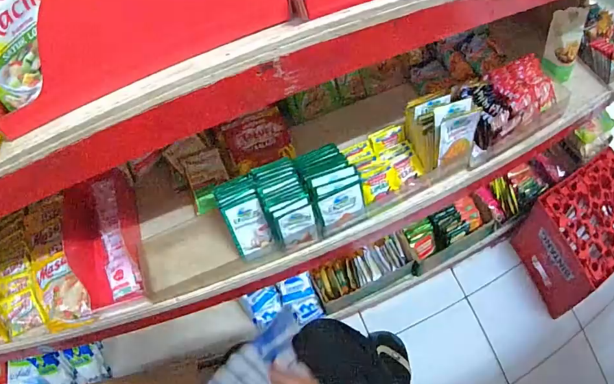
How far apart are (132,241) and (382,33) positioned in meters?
0.513

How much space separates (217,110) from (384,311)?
34.05 inches

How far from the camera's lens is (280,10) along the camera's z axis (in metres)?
0.336

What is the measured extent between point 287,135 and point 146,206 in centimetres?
30.5

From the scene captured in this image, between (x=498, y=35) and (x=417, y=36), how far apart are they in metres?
0.631

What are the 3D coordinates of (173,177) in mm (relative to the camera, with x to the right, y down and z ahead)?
(-253, -26, 729)

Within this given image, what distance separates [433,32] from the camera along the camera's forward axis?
383mm

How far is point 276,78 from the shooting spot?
350 mm

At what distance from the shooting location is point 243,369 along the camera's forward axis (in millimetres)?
296

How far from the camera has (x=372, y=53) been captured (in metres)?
0.371

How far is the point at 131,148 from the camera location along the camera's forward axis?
0.338 meters

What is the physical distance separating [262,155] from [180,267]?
25.9 centimetres

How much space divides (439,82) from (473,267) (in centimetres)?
56.0

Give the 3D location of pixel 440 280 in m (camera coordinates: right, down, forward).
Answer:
(0.389, 0.251, 1.073)

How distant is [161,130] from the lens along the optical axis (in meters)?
0.338

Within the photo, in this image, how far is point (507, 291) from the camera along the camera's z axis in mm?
1047

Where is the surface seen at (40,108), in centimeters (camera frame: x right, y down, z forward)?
(-26.1, -8.2, 32.3)

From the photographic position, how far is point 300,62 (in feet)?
1.135
